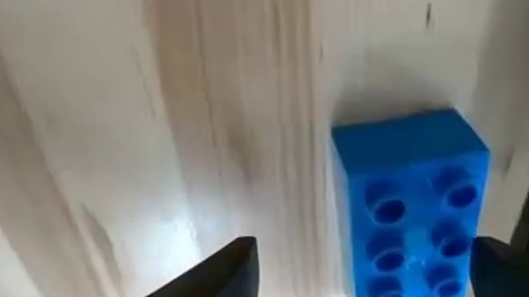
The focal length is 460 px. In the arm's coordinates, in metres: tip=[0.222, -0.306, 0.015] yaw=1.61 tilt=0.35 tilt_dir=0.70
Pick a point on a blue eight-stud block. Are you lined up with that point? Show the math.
Blue eight-stud block: at (410, 224)
Spot straight below the gripper: (371, 254)
Gap right in the image ≈ 0.009 m
Gap up in the image ≈ 0.008 m
Image right, in the arm's axes = (cos(yaw), sin(yaw)) = (cos(1.61), sin(1.61)) = (-0.039, 0.999)
Image up, in the arm's axes = (-sin(yaw), cos(yaw)) = (-0.999, -0.039)
Move = gap right × image right + gap up × image up = 0.009 × (-0.039, 0.999) + 0.008 × (-0.999, -0.039) = (-0.008, 0.009) m
New position = tip + move = (0.222, -0.306) + (-0.008, 0.009) = (0.214, -0.297) m
Length of the move = √((-0.008)² + 0.009²) = 0.012 m
Lined up (within 0.02 m)? 0.012 < 0.02, so yes
